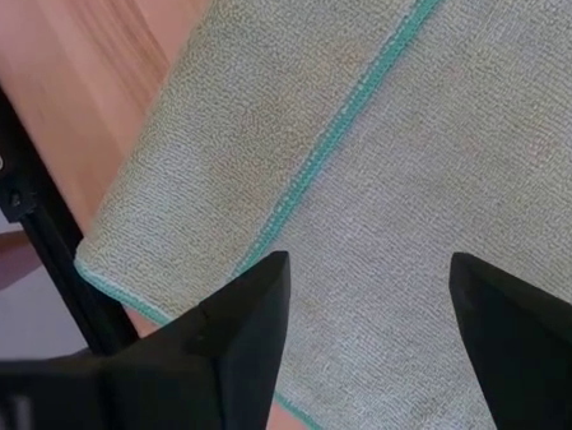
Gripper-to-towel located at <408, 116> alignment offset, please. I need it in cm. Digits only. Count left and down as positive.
-1.8, -2.8
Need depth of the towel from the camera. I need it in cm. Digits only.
17.0
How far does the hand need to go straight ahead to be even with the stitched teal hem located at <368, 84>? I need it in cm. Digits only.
8.2
